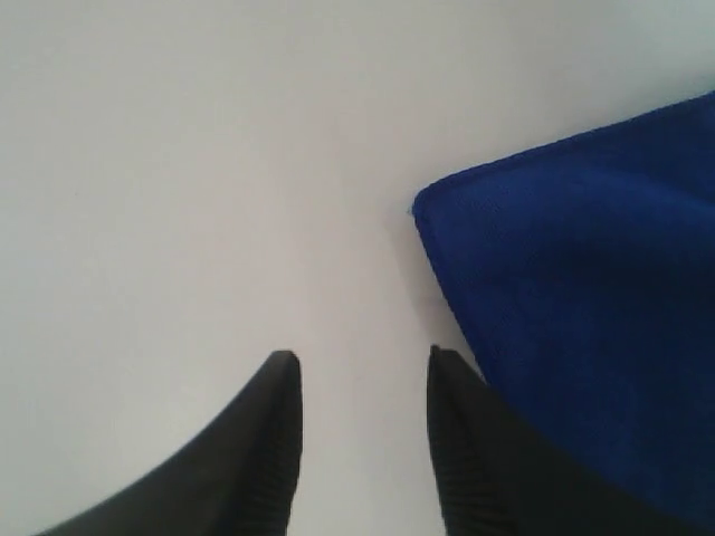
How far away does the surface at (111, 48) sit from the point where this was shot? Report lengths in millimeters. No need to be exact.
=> 255mm.
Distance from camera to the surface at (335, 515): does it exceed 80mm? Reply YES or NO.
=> YES.
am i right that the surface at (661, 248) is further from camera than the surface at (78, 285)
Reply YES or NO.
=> NO.
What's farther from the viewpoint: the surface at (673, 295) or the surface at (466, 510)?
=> The surface at (673, 295).
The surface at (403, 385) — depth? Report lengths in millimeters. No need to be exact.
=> 202mm.
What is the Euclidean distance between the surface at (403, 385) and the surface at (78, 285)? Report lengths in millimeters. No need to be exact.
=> 138mm.
